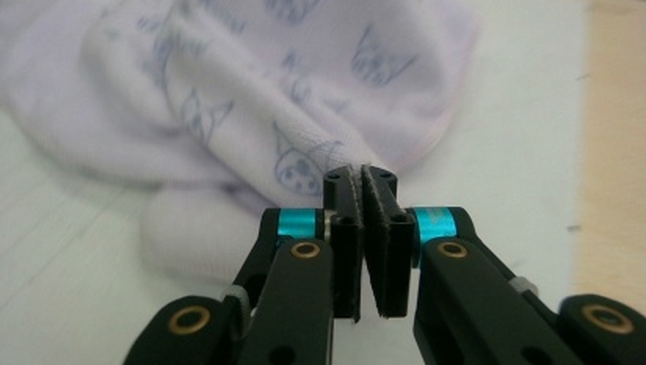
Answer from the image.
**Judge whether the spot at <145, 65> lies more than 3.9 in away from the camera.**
yes

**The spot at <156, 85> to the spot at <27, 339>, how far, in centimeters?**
12.9 cm

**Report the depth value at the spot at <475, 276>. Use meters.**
0.061 m

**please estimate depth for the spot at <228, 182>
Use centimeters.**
16.7 cm

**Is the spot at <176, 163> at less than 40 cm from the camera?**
yes

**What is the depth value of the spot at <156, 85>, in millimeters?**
187 mm

